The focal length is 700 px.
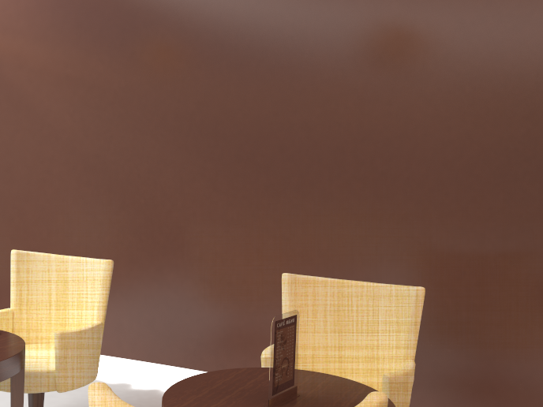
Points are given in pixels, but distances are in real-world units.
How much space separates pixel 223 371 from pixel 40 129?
10.3ft

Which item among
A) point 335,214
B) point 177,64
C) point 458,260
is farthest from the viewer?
point 177,64

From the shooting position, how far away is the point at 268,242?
471cm

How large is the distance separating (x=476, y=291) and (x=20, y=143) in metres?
3.55

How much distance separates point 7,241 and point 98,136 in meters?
1.18

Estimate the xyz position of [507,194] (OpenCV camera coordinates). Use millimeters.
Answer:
(1304, -50, 3942)

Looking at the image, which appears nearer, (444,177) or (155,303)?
(444,177)

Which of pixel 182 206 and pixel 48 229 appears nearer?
pixel 182 206

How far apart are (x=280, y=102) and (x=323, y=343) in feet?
5.68

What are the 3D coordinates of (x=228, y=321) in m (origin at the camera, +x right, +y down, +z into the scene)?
(-0.30, 0.82, 4.85)

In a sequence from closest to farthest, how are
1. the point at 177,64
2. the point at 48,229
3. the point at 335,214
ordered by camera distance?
the point at 335,214 < the point at 177,64 < the point at 48,229

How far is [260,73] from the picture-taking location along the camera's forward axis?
4.70m

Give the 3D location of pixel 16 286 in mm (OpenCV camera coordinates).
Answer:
(-1504, 492, 4074)

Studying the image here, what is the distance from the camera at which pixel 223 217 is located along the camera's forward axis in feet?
15.9

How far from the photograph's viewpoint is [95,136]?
5190 millimetres

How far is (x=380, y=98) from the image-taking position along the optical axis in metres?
4.34

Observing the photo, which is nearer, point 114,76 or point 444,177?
point 444,177

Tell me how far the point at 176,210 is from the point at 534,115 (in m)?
2.44

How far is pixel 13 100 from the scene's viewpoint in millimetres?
5407

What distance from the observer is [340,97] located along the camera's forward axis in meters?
4.46

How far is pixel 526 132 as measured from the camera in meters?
3.88

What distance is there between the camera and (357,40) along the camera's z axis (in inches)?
173

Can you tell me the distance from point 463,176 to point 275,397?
2047mm
